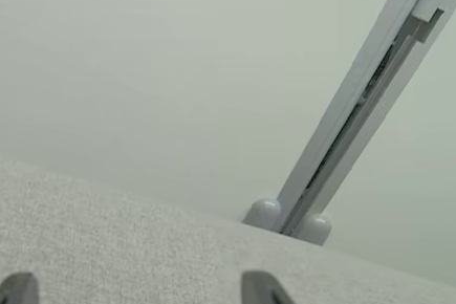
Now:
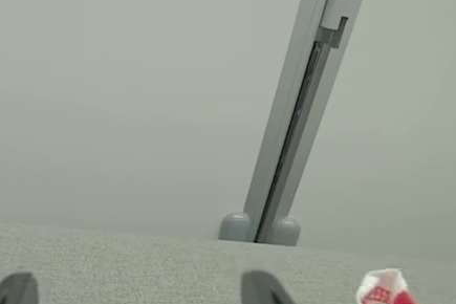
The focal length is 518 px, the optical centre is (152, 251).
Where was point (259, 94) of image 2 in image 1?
[326, 76]
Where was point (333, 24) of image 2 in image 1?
[426, 15]
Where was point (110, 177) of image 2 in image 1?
[144, 134]
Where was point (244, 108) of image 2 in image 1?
[306, 88]
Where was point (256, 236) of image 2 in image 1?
[283, 227]
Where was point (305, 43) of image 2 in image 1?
[390, 29]
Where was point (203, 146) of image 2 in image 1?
[252, 120]
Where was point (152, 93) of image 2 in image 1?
[212, 50]
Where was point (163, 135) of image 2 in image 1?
[212, 99]
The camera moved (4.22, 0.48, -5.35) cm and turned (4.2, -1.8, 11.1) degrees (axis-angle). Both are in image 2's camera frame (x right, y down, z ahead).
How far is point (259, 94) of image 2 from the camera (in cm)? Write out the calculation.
Same point in image 1: (326, 76)
Lens distortion: small
With the camera's turn undone = (326, 76) rotated by (-4.2, 1.8, -11.1) degrees = (307, 85)
Disparity in x = 307 - 259 = 48 px
Pixels from centre = 307 - 152 = 155 px
Depth = (focal length · move right - pixels from centre · move ahead) / disparity = (518 · 4.22 - 155 · (-5.35)) / 48 = (2185.96 - (-829.25)) / 48 = 3015.21 / 48 = 62.8 cm
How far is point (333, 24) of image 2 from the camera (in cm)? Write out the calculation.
Same point in image 1: (426, 15)
Lens distortion: too large to triangulate
Depth ≈ 59.8 cm
